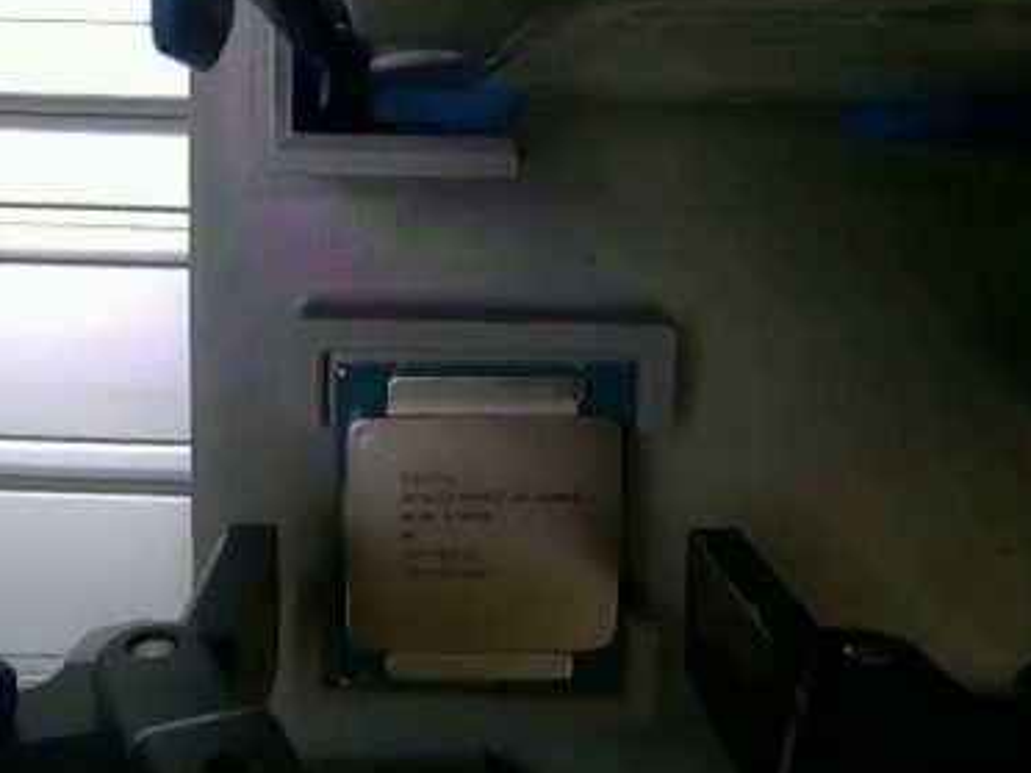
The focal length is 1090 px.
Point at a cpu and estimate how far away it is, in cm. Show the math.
Position in the image: (489, 527)
Edges: (493, 684), (497, 324)
Size in pixels = sqrt((497 - 493)^2 + (684 - 324)^2) = 360 px
Real size: about 5.6 cm
Depth = focal length * real size / size in pixels = 1090 * 5.6 / 360 = 17.0 cm
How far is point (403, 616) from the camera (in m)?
0.17
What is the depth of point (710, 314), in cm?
17.3
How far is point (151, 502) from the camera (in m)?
0.18
